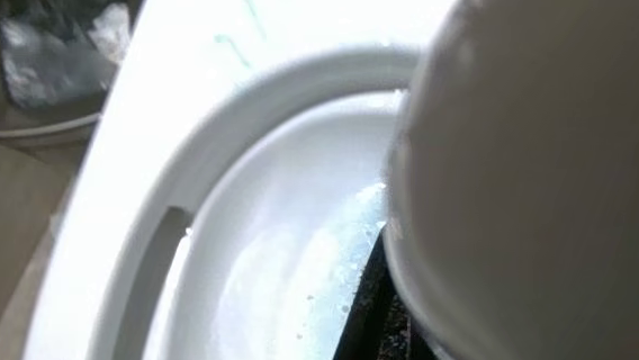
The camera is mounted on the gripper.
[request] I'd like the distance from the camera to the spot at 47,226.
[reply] Its depth is about 37.0 inches.
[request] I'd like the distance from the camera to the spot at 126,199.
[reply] Its depth is about 17.8 inches.
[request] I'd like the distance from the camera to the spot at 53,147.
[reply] Its depth is about 25.4 inches.
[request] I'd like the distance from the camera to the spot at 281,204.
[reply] Its depth is about 21.1 inches.
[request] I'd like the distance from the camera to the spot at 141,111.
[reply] Its depth is about 18.2 inches.
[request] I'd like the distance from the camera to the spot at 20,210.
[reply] Its depth is about 35.0 inches.
